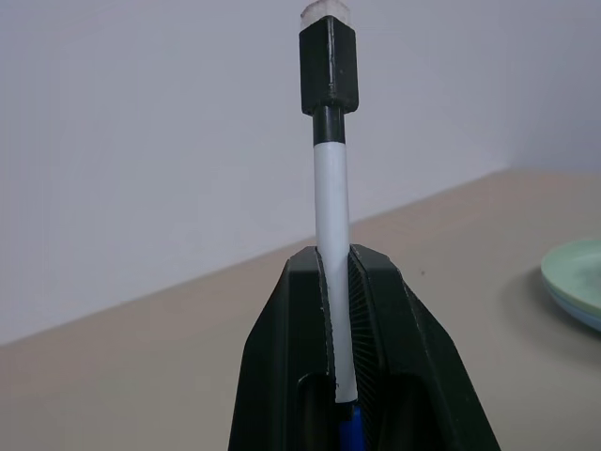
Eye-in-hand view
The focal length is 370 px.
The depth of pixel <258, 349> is 6.3 centimeters.
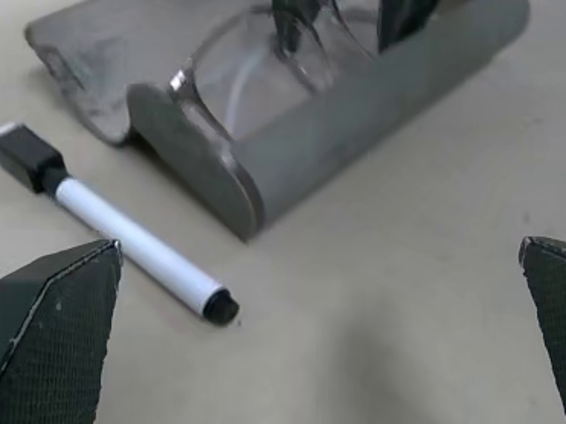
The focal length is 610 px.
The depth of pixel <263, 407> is 13.0 centimeters.
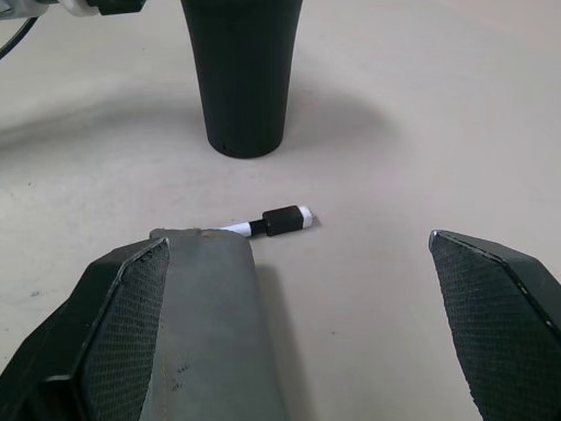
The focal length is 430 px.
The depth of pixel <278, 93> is 30.1 centimeters.
